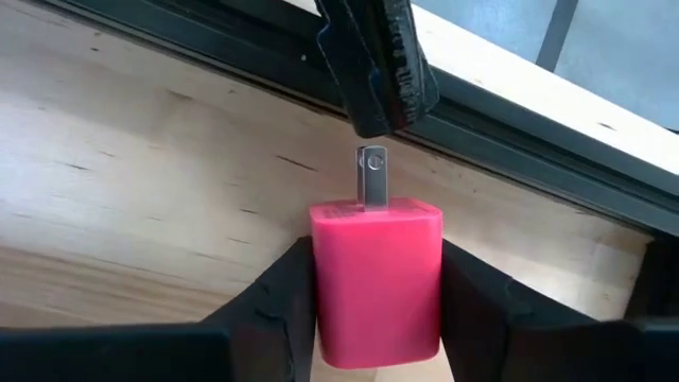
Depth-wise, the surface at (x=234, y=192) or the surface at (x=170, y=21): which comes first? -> the surface at (x=170, y=21)
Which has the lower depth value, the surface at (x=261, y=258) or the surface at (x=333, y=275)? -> the surface at (x=333, y=275)
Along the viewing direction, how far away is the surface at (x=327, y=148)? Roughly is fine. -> 10 cm
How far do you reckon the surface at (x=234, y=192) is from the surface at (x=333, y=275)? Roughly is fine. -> 4 cm
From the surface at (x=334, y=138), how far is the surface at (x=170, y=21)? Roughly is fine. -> 5 cm
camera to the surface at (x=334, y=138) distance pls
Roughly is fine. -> 11 cm
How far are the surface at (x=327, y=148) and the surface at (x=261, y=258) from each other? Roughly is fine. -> 4 cm
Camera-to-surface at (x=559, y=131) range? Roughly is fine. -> 10 cm
